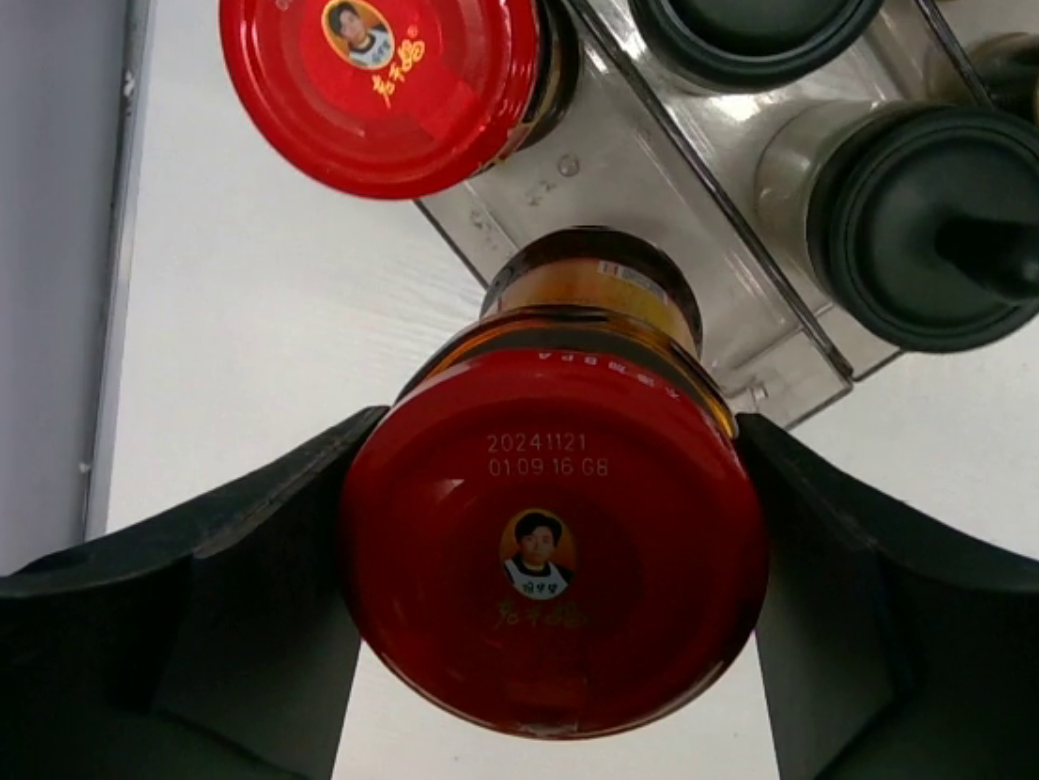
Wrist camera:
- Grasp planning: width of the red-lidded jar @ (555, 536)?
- Around 5.9 cm across.
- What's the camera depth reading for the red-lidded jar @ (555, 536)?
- It's roughly 10.3 cm from the lens.
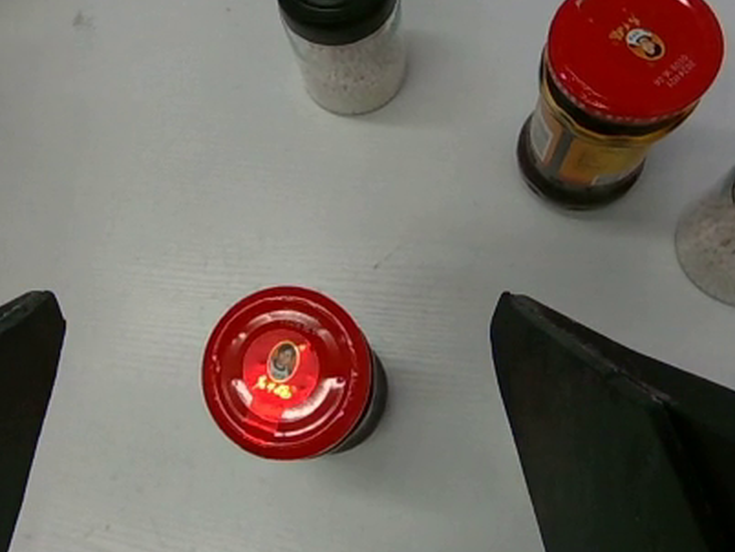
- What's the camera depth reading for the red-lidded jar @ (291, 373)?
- It's roughly 27.2 cm from the lens.
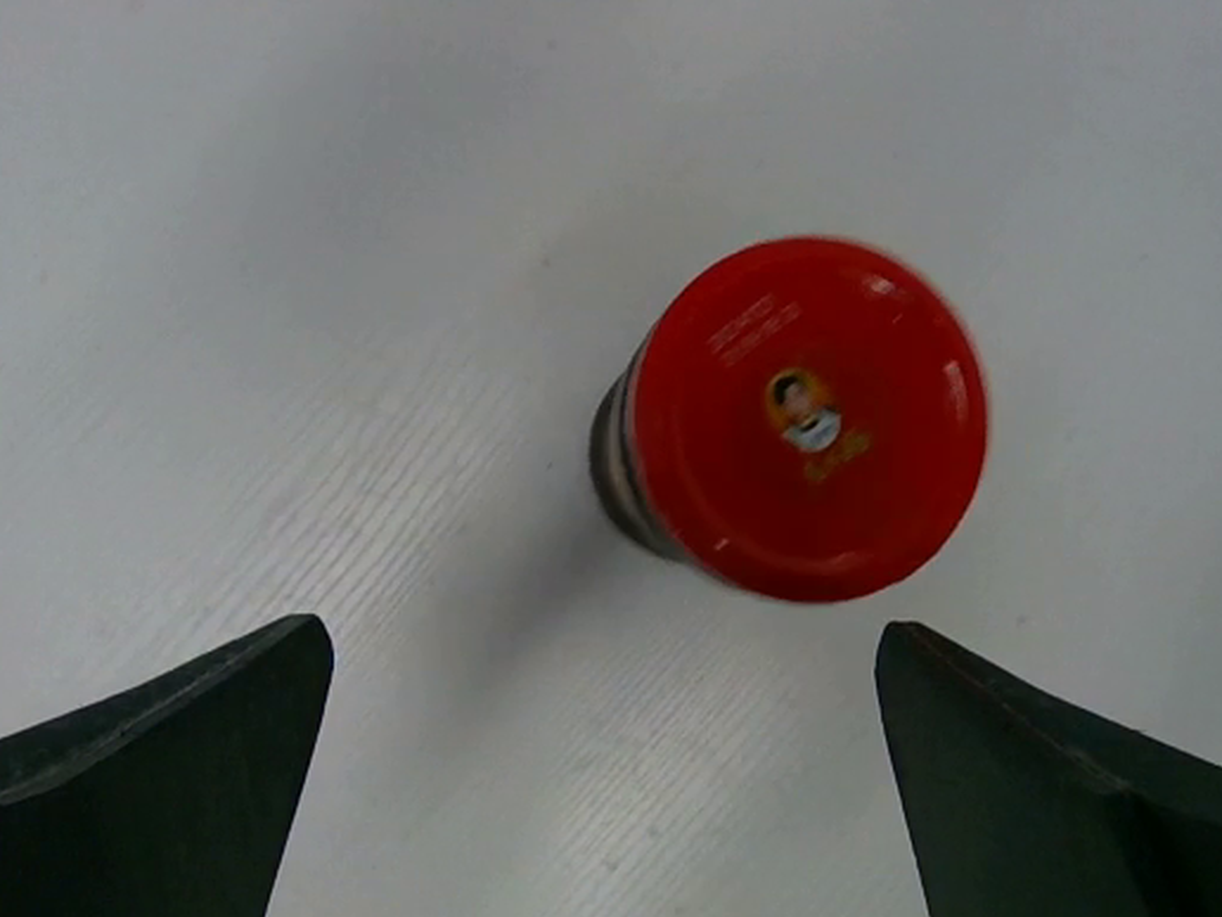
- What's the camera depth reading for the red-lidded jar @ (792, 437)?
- It's roughly 16.0 cm from the lens.
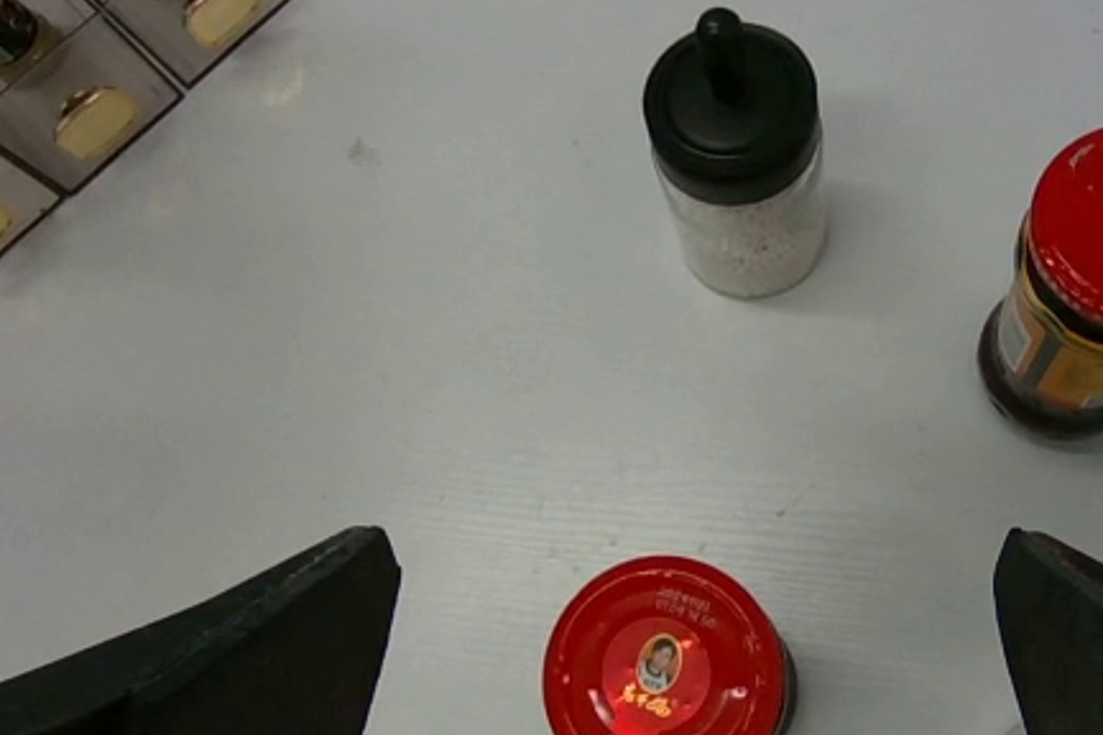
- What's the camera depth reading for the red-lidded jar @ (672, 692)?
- It's roughly 26.7 cm from the lens.
